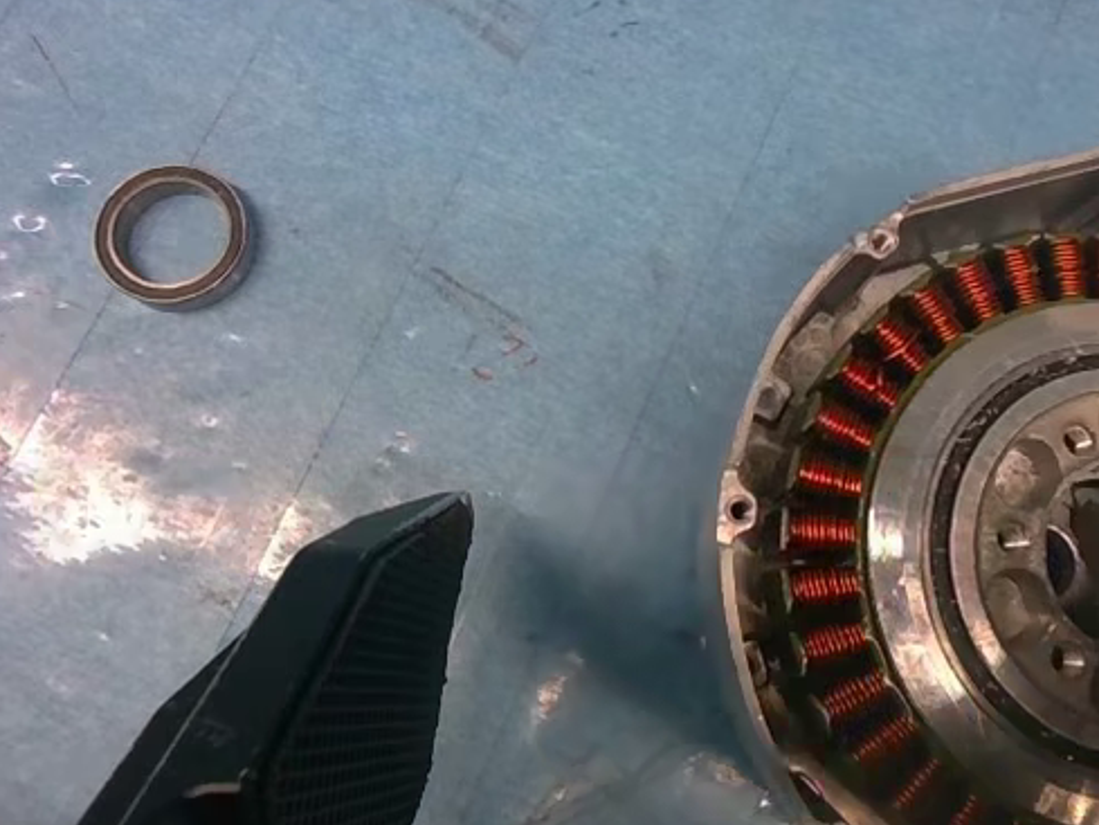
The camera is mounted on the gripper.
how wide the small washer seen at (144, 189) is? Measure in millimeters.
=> I'd estimate 21 millimeters.
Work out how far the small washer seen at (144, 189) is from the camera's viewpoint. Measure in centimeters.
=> Approximately 12.6 centimeters.
